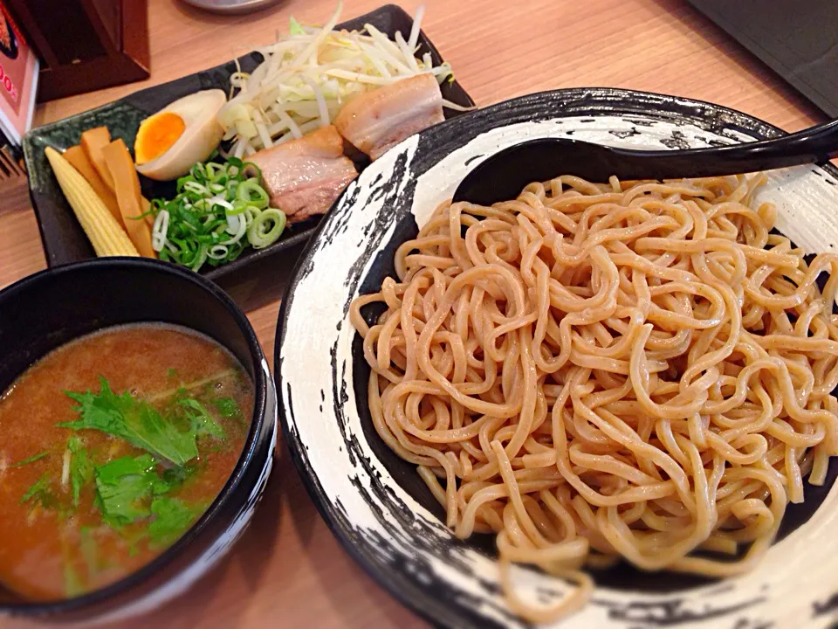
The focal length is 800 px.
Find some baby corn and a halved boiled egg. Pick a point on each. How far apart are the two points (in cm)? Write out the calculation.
Baby corn: at (90, 210), depth: about 36.6 cm
Halved boiled egg: at (179, 135), depth: about 39.7 cm
Gap across the image: about 5.2 cm
Depth gap = 39.7 - 36.6 = 3.1 cm
Straight-line distance = sqrt(gap across the image^2 + depth gap^2) = sqrt(5.2^2 + 3.1^2) = 6.1 cm
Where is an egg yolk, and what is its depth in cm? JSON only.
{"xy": [157, 135], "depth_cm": 39.8}
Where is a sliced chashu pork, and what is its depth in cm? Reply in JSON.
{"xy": [391, 114], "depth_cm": 39.6}
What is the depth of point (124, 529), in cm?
25.7
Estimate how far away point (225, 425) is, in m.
0.28
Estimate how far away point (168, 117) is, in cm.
40.0
